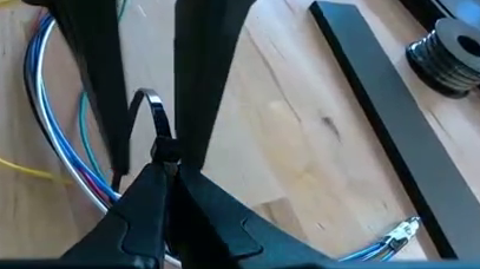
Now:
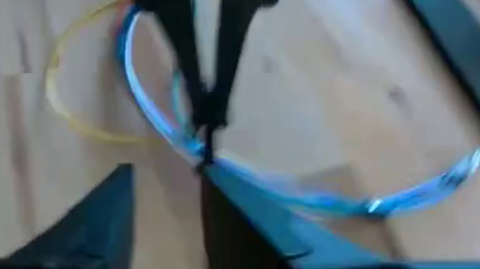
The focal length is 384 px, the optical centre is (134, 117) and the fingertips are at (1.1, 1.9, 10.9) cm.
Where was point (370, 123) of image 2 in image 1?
[304, 150]
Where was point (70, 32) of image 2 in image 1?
out of view
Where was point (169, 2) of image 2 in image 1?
out of view
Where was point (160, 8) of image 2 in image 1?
out of view
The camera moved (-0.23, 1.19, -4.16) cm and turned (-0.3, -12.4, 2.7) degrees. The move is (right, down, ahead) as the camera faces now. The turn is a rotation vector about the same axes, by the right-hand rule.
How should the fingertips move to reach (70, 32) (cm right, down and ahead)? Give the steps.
Same point in image 1: out of view, so can't triangulate
Depth by eye ≈ 30.1 cm
Right of the camera = (x - centre x) × depth / focal length = (70 - 134) × 30.1 / 384 = -5.0 cm
Down from the camera = (y - centre y) × depth / focal length = (32 - 117) × 30.1 / 384 = -6.7 cm
Offset = (right, down, depth) - fingertips = (-5.0, -6.7, 30.1) - (1.1, 1.9, 10.9) = (-6.1, -8.6, 19.2) cm
Between the fingers? no
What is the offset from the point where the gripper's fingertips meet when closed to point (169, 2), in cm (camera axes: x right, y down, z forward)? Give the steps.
Same point in image 1: out of view, so can't triangulate
Depth by eye ≈ 16.4 cm
Right of the camera = (x - centre x) × depth / focal length = (169 - 134) × 16.4 / 384 = 1.5 cm
Down from the camera = (y - centre y) × depth / focal length = (2 - 117) × 16.4 / 384 = -4.9 cm
Offset = (right, down, depth) - fingertips = (1.5, -4.9, 16.4) - (1.1, 1.9, 10.9) = (0.4, -6.8, 5.5) cm
Between the fingers? no
